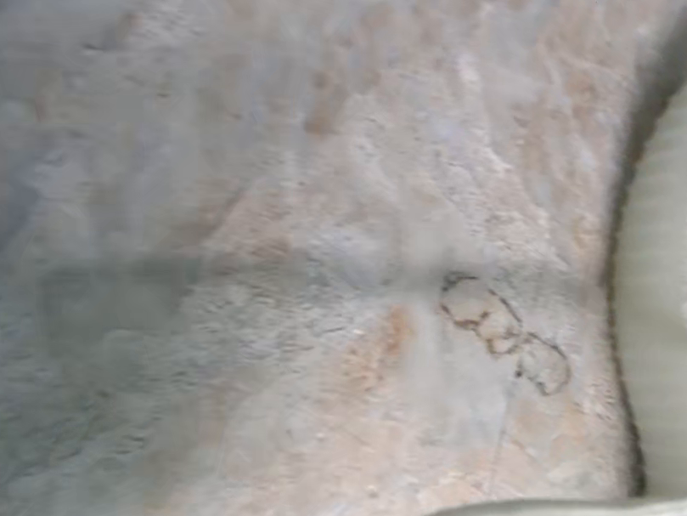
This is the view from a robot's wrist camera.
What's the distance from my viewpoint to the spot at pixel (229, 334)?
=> 15 centimetres.
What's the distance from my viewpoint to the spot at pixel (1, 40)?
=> 14 centimetres.
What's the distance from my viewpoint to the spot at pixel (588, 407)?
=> 19 centimetres.
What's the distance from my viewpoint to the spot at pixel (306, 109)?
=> 16 centimetres.
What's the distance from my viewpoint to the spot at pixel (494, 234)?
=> 18 centimetres.
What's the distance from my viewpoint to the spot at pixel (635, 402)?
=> 19 centimetres.
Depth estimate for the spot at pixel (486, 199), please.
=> 18 centimetres.
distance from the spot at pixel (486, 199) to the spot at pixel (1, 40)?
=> 13 centimetres.
